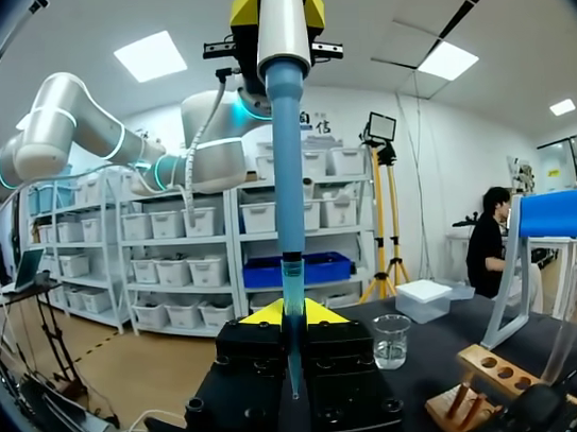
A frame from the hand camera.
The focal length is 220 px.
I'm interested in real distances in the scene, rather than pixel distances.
- Between the point at (x=185, y=331) and the point at (x=266, y=166), how far is it? A rough figure will do.
- As the crow flies, the point at (x=266, y=166) to the point at (x=185, y=331) is 1.7 m.
- Between the point at (x=315, y=206) and the point at (x=257, y=253), how far is it? A rough figure will do.
- As the crow flies, the point at (x=257, y=253) to the point at (x=315, y=206) is 0.9 m.
- Between the point at (x=129, y=322) and the point at (x=156, y=380), how far is it? A rough figure will do.
- As the crow flies, the point at (x=156, y=380) to the point at (x=129, y=322) is 1.3 m.
- Compared with the point at (x=266, y=166), is the point at (x=156, y=380) farther from the camera? True or false?
- False
